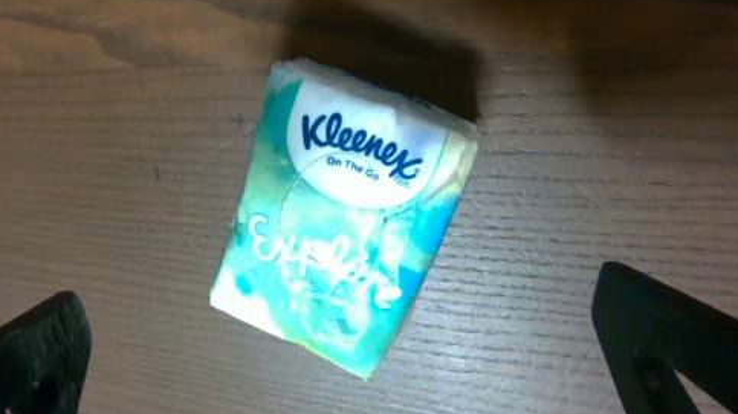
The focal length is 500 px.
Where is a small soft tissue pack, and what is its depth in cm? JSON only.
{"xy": [362, 153], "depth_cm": 11.2}
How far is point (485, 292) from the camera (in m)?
0.147
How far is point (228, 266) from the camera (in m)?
0.130
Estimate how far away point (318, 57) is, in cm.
14.2
